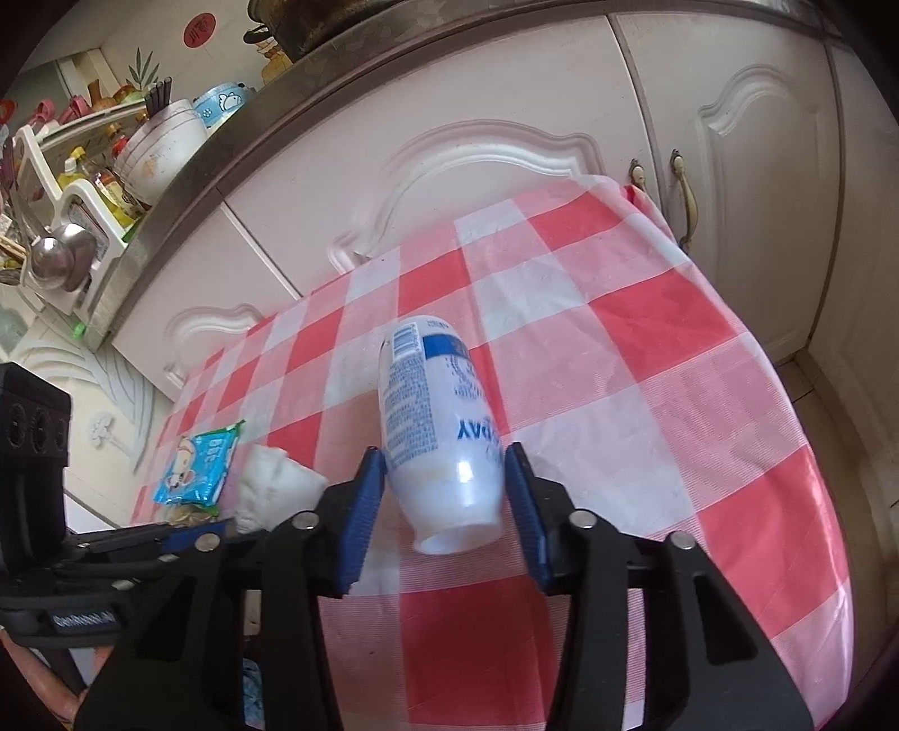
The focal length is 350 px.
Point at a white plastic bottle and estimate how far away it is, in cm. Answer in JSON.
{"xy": [438, 427], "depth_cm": 10.3}
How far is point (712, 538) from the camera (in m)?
0.074
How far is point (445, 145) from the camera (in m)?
0.255
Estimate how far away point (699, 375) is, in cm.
10.9
